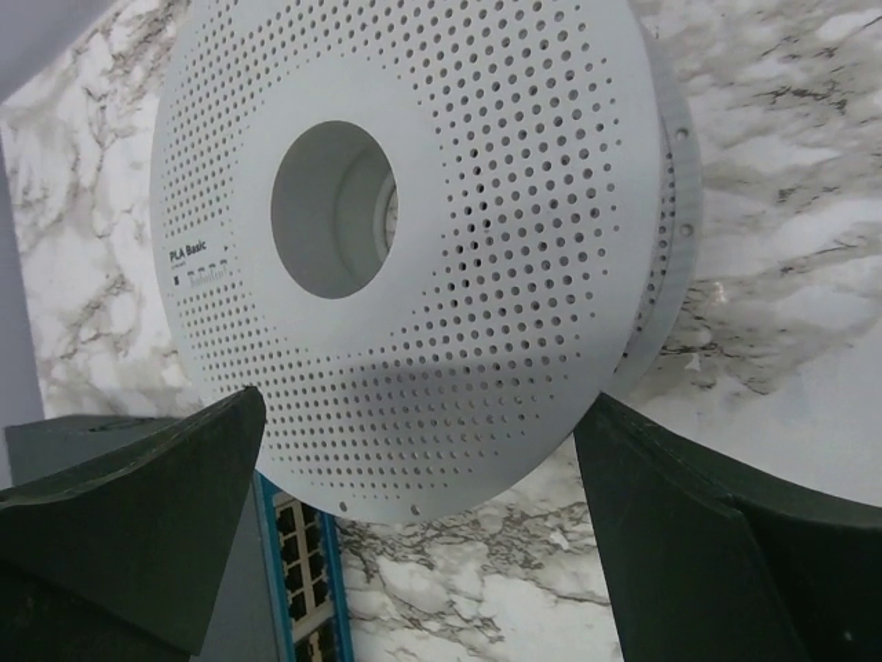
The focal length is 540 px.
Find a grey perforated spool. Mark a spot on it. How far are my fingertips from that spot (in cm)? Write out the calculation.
Where the fingertips would meet: at (421, 405), depth ≈ 14.9 cm
Grey perforated spool: at (423, 371), depth ≈ 15.4 cm
Ahead = object depth - fingertip depth = 15.4 - 14.9 = 0.5 cm
Right of the fingertips ≈ 0.0 cm
Down from the fingertips ≈ -0.9 cm
Straight-line distance = sqrt(ahead^2 + right^2 + down^2) = sqrt(0.5^2 + 0.0^2 + (-0.9)^2) = 1.0 cm
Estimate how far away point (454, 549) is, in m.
0.240
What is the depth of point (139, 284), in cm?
35.6
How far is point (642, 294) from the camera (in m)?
0.119
